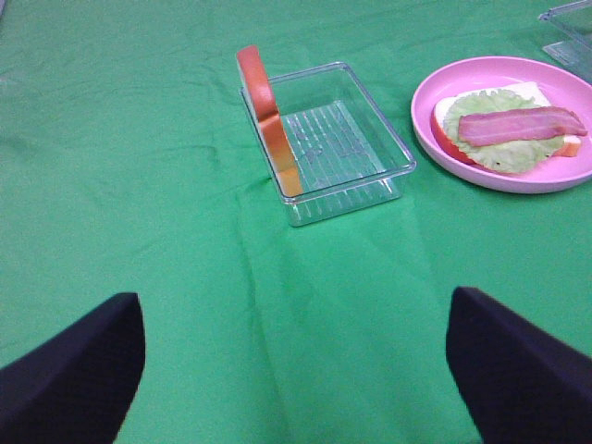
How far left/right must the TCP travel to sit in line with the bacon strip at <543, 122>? Right 10 inches
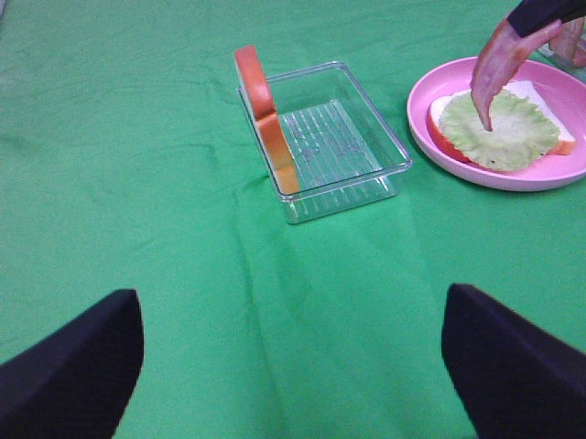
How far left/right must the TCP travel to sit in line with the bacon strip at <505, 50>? Right 7 inches
